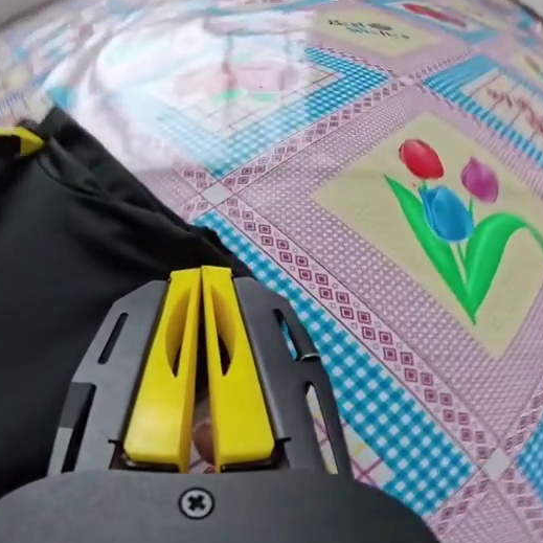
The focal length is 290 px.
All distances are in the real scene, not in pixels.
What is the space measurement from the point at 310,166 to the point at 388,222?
0.08m

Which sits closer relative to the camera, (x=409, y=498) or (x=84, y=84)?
(x=409, y=498)

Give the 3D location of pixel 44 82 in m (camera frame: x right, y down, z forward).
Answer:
(-0.399, -0.368, 0.370)

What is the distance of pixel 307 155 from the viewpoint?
0.25 m

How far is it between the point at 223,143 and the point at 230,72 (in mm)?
142

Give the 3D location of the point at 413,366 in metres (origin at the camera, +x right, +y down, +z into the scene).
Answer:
(0.093, 0.058, 0.174)

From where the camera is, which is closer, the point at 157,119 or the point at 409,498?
the point at 409,498

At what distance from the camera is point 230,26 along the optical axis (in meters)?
0.40

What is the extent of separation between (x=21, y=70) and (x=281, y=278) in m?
0.79

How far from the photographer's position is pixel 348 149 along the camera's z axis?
25.5 cm

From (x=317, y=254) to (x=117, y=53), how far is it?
1.626 feet

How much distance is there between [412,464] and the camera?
0.15 m

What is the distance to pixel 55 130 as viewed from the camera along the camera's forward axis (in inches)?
8.70

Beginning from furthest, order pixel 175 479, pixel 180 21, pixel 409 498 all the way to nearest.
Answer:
pixel 180 21 > pixel 409 498 > pixel 175 479

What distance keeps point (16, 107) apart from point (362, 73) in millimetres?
563

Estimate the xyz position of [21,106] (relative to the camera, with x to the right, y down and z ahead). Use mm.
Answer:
(-417, -303, 340)

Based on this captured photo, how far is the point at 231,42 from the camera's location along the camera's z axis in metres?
0.37

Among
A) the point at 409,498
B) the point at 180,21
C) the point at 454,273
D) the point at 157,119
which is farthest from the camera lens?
the point at 180,21

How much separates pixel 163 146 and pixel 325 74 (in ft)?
0.71

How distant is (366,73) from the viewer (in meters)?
0.32

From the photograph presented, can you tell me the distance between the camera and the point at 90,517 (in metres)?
0.03

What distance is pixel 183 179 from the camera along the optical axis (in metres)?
0.24

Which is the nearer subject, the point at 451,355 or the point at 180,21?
the point at 451,355
